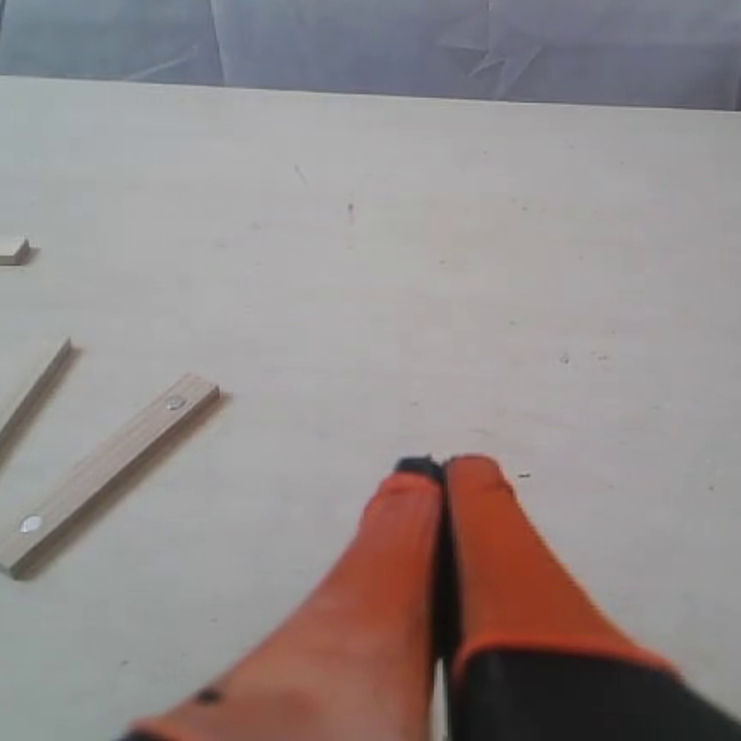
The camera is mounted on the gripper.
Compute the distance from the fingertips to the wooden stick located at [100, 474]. 267 mm
